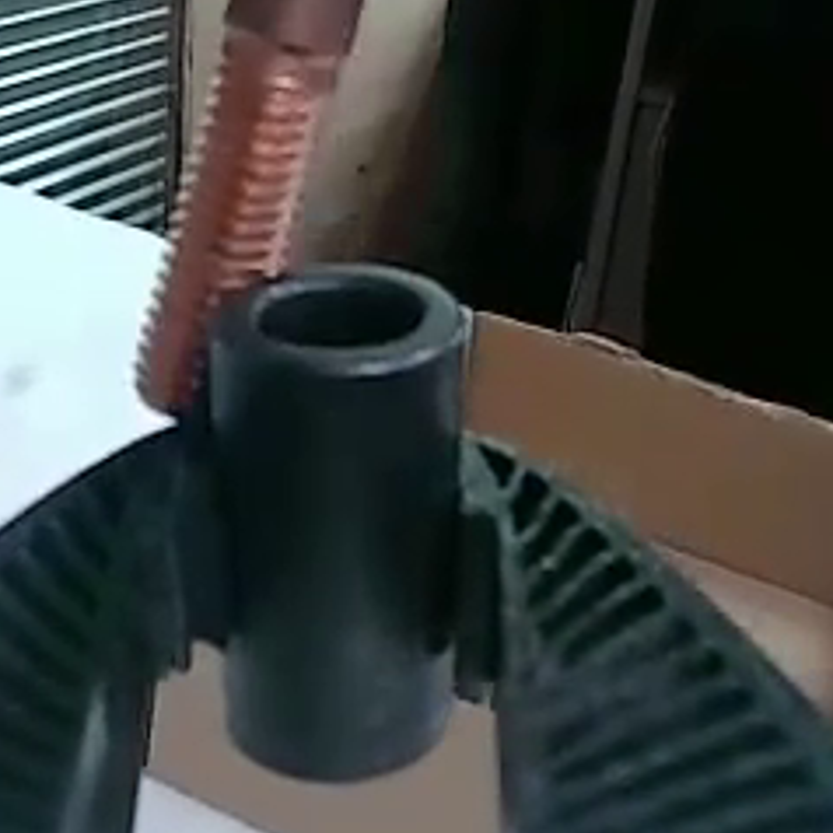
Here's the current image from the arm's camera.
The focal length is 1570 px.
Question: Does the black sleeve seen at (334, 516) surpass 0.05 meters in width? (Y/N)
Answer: N.

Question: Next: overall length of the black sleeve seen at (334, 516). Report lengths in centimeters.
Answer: 4.6 centimeters.

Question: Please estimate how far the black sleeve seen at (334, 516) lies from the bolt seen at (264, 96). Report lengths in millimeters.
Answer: 35 millimeters.

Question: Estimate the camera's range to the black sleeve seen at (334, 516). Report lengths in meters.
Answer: 0.131 meters.

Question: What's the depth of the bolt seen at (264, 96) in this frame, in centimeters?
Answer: 13.0 centimeters.

